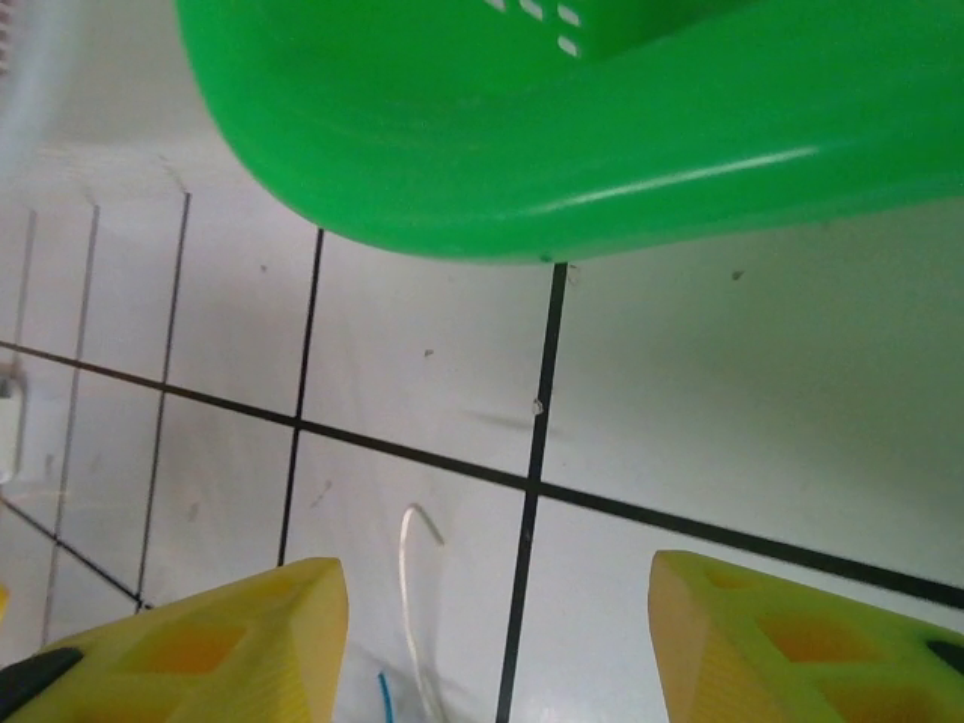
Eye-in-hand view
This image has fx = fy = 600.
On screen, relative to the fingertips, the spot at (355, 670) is lower.
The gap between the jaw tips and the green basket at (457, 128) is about 6.8 cm.
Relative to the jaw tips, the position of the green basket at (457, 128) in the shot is higher.
